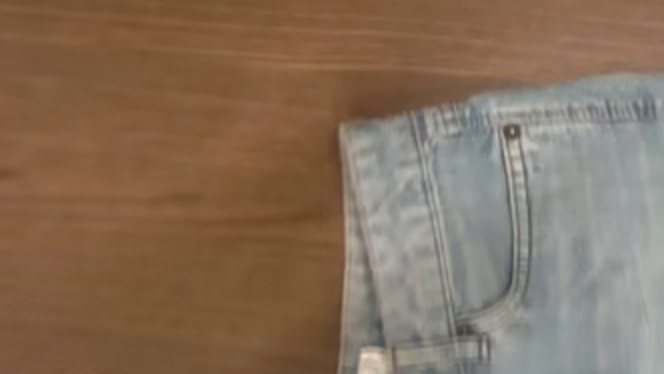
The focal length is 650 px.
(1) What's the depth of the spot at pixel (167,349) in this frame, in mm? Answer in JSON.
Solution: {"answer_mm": 390}
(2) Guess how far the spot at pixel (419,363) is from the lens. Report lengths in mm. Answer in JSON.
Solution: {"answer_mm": 362}
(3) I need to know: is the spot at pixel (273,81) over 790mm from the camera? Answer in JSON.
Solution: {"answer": false}
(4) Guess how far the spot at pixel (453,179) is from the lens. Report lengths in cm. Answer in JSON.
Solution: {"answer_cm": 36.5}
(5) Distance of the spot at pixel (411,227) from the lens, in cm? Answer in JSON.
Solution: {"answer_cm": 36.8}
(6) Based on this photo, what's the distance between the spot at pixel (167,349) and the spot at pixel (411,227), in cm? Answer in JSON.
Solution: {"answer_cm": 15.4}
